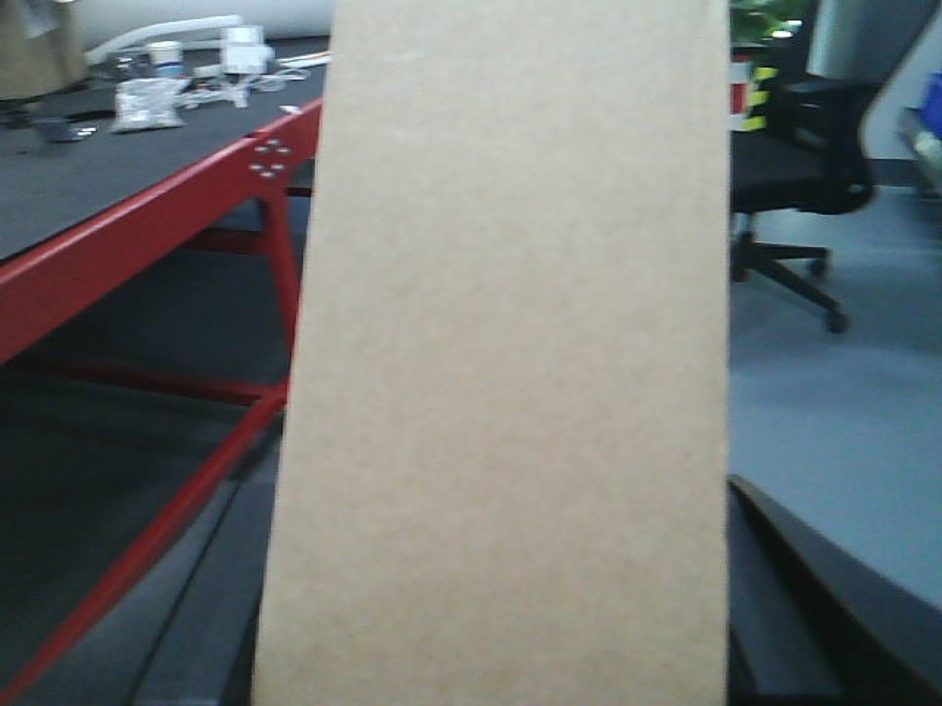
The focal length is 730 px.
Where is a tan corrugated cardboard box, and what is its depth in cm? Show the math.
Position in the image: (501, 369)
Edge pixels: (296, 352), (726, 353)
Span in the image = sqrt((726 - 296)**2 + (353 - 352)**2) = 430 px
Actual span ~ 4.9 cm
Distance = focal length * actual span / span in the image = 730 * 4.9 / 430 = 8.3 cm
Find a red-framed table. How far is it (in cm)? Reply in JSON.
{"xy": [133, 237], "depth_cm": 99.1}
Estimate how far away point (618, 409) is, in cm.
8.1
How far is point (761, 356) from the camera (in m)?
2.120
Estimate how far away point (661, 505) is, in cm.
7.9
